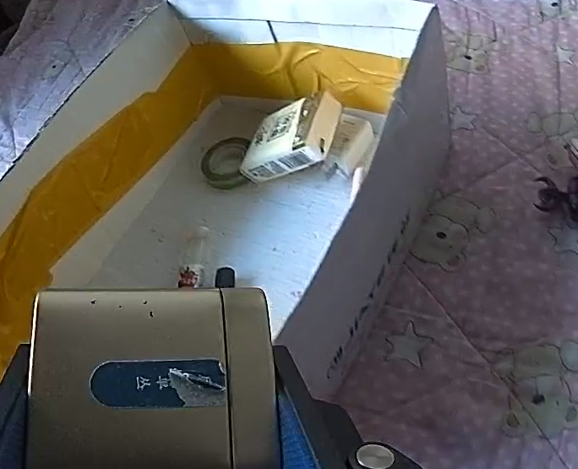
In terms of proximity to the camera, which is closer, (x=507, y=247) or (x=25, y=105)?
(x=507, y=247)

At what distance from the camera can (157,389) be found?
9.8 cm

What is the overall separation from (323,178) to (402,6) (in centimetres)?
14.4

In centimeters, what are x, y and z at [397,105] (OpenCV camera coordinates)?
(5.6, -6.2, 24.9)

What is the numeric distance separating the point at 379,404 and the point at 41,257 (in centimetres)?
25.3

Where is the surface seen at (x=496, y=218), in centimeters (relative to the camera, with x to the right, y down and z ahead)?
(14.1, -1.0, 33.1)

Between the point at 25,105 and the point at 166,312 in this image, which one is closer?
the point at 166,312

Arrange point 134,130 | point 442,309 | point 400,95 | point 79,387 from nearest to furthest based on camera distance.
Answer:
point 79,387 → point 400,95 → point 442,309 → point 134,130

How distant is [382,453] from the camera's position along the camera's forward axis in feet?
0.278

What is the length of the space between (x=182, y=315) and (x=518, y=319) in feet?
0.807

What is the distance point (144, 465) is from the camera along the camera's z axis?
0.294 ft

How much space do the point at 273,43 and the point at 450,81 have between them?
0.154 m

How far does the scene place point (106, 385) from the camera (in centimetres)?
9.6

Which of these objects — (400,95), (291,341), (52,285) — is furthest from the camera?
(52,285)

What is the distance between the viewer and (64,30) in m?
0.661

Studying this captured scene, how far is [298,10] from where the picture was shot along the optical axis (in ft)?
1.093

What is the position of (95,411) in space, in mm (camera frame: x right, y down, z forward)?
(-36, 35, 92)

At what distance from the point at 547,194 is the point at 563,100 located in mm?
106

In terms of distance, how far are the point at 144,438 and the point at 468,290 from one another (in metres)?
0.258

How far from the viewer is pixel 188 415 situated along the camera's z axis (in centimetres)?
9.7

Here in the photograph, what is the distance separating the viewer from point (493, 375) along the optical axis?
275mm

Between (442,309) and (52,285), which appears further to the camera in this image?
(52,285)

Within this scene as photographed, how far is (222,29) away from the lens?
38.5cm
